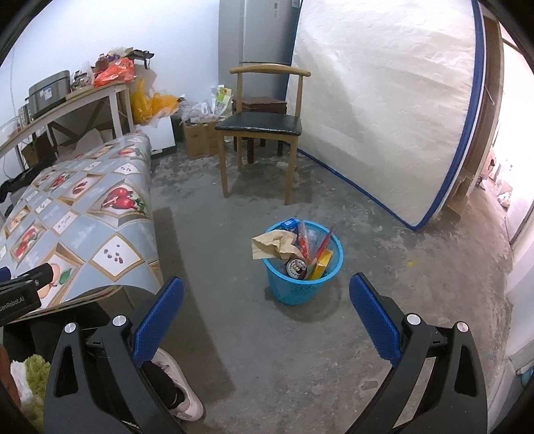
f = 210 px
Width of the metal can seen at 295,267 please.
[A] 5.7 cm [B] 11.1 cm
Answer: A
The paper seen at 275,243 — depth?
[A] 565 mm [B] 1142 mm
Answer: A
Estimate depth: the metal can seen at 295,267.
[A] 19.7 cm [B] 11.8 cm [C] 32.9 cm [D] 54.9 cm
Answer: D
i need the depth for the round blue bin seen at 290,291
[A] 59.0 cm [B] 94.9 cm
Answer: A
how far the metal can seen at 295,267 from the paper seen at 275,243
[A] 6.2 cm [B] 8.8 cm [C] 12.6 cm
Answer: B
